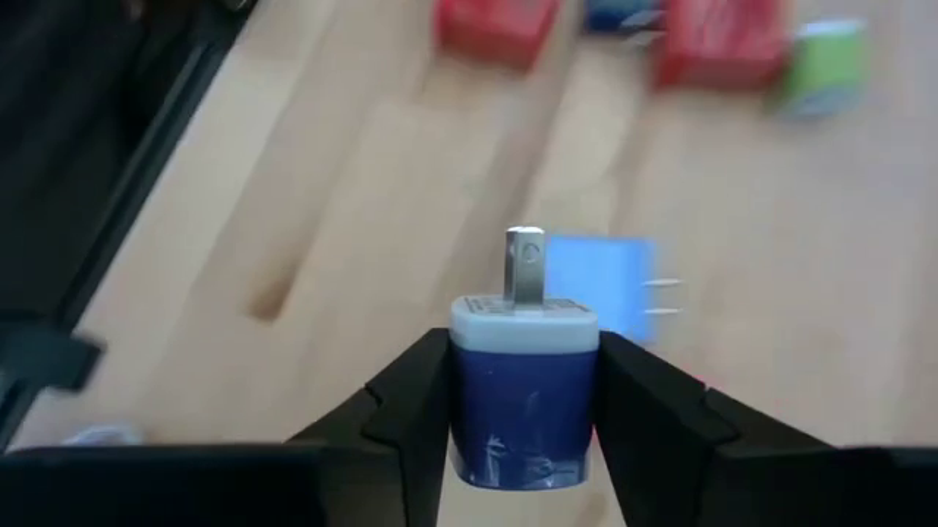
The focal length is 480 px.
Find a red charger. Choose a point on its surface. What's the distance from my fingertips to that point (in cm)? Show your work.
Where the fingertips would meet: pixel (518, 348), depth ≈ 10.9 cm
Red charger: pixel (724, 43), depth ≈ 23.0 cm
Forward = object depth - fingertip depth = 23.0 - 10.9 = 12.1 cm
Right of the fingertips ≈ 11.3 cm
Down from the fingertips ≈ -12.9 cm
Straight-line distance = √(forward² + right² + down²) = √(12.1² + 11.3² + (-12.9)²) = 21.0 cm
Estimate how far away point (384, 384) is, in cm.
7.6
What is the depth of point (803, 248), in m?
0.233
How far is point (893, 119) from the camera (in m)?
0.248
